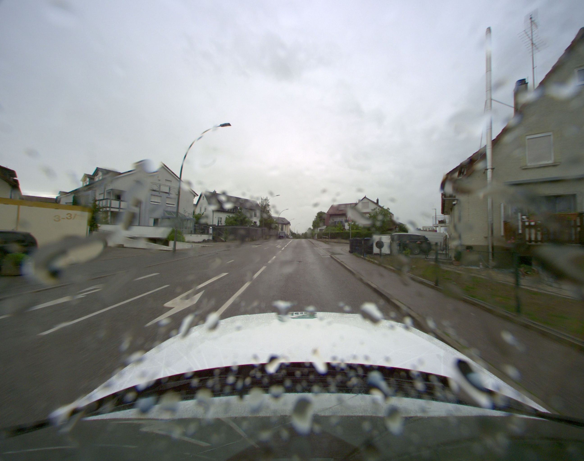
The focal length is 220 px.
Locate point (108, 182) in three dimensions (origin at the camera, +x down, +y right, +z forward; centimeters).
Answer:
(-554, -2241, 2612)

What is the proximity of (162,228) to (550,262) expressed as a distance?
3174cm

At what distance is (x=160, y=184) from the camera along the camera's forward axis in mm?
29985

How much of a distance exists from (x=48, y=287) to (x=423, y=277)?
11497 millimetres

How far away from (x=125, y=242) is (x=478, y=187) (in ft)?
83.1

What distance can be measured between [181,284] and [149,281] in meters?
1.63

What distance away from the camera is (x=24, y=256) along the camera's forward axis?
761 centimetres

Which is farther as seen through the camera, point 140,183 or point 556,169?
point 140,183

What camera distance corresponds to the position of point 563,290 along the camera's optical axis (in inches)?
240

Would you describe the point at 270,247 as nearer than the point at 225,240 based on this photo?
Yes

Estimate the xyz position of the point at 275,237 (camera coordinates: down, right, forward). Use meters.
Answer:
(2.45, -6.29, 66.10)

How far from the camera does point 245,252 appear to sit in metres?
17.1

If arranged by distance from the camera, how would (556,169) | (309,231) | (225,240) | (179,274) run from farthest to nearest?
(309,231), (225,240), (556,169), (179,274)

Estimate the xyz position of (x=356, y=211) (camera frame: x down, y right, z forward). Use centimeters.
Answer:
(-457, 1567, 5695)

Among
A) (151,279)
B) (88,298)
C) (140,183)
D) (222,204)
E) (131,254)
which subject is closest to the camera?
(88,298)

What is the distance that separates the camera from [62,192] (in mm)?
46663

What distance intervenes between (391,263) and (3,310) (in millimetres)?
11986

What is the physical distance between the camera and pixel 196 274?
815cm

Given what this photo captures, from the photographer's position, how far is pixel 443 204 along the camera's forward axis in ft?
47.3

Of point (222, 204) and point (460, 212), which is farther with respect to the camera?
point (222, 204)

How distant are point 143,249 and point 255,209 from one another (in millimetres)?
43458

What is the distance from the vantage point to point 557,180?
30.0 ft

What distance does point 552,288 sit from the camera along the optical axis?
629 cm
